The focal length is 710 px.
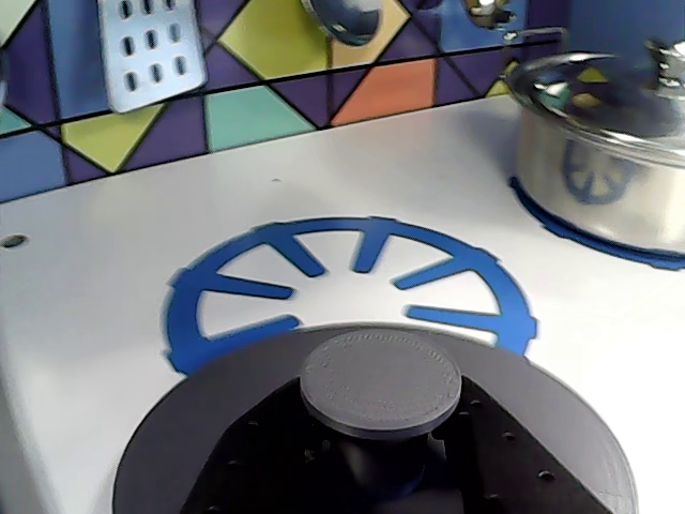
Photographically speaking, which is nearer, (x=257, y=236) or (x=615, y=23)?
(x=257, y=236)

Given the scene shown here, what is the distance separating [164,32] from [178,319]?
104 mm

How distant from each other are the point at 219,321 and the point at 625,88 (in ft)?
0.475

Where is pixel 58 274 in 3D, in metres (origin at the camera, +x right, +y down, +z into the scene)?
(-0.082, 0.006, 0.182)

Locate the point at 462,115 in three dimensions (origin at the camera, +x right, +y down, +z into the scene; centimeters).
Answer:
(4.1, -6.0, 30.2)

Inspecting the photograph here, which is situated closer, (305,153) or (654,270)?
(654,270)

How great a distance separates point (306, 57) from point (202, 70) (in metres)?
0.045

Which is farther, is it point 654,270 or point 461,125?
point 461,125

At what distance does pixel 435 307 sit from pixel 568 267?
0.146 feet

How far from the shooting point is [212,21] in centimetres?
23.6

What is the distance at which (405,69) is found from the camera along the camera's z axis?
288 mm

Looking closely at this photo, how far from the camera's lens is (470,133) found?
0.925 feet

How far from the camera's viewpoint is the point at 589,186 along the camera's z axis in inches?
7.77

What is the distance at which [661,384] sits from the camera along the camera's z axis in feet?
0.487

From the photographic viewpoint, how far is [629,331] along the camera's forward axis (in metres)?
0.166

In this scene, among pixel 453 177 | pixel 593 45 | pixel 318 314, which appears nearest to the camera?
pixel 318 314

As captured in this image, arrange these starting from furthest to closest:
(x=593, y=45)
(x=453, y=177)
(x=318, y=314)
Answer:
(x=593, y=45) > (x=453, y=177) > (x=318, y=314)

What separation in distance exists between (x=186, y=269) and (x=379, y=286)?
0.051 m

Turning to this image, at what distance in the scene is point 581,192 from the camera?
200 mm

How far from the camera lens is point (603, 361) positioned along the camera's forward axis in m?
0.155

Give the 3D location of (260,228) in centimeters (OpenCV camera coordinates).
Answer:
(-3.1, -0.7, 20.7)

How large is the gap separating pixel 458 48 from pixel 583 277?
146mm

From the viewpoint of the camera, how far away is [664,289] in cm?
18.3
